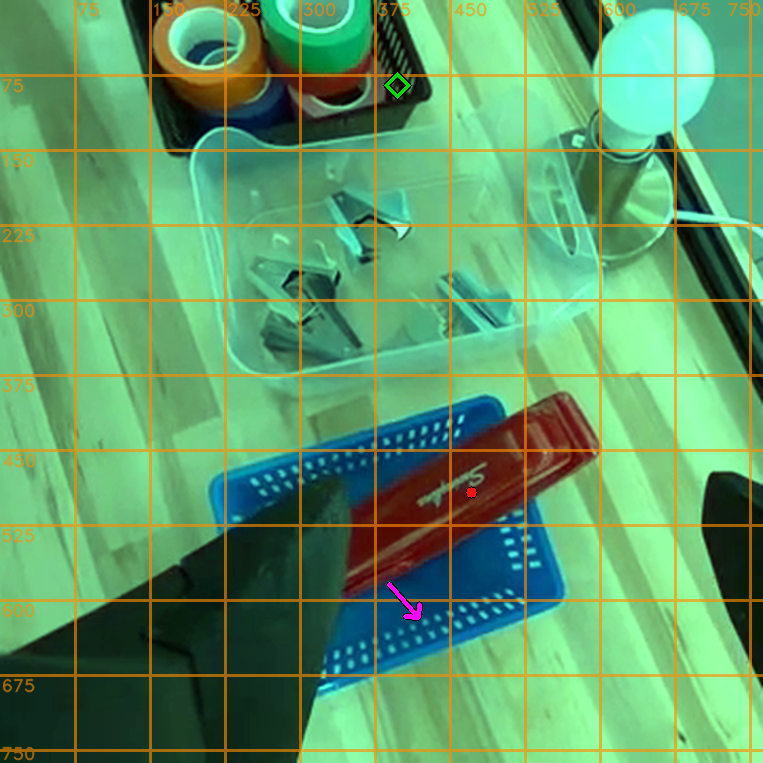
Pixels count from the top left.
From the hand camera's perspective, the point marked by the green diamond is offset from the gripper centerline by 77 millimeters up.
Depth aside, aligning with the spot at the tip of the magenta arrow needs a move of 42 millimeters left and 198 millimeters down.
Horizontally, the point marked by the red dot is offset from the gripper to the left.
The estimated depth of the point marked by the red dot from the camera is 301 millimeters.
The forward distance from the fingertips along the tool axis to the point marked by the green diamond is 384 millimeters.
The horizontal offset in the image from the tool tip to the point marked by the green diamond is 62 millimeters left.
